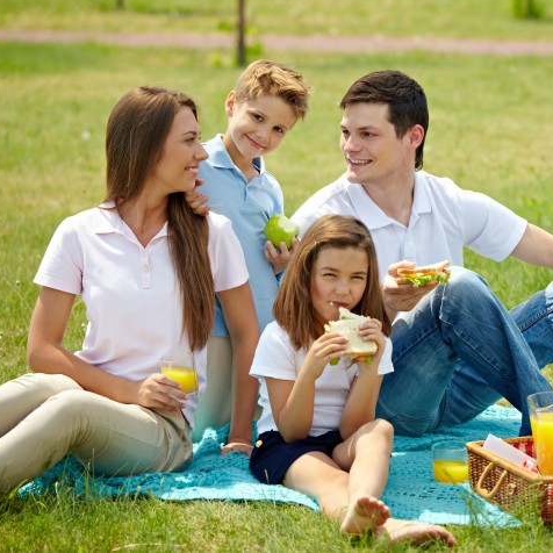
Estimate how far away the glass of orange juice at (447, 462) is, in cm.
469.5
